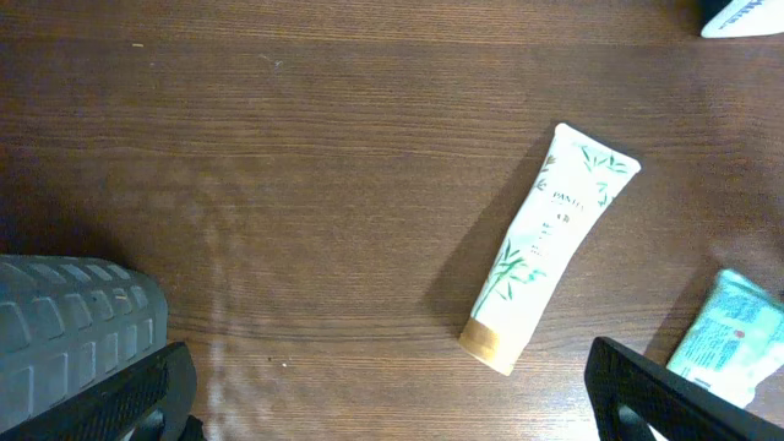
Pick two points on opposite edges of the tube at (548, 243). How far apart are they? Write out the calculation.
Real size ≈ 21.2 cm
Endpoints: (486, 363), (600, 144)
Apparent size = √((600 − 486)² + (363 − 144)²) = 247 px
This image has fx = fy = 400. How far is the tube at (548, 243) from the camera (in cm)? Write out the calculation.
Distance = focal length × real size ÷ apparent size = 400 × 21.2 ÷ 247 = 34.3 cm
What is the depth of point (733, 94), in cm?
36.1
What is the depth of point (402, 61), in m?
0.360
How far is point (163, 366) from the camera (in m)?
0.085
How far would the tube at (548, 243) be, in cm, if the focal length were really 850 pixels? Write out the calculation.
Distance = focal length × real size ÷ apparent size = 850 × 21.2 ÷ 247 = 73.0 cm
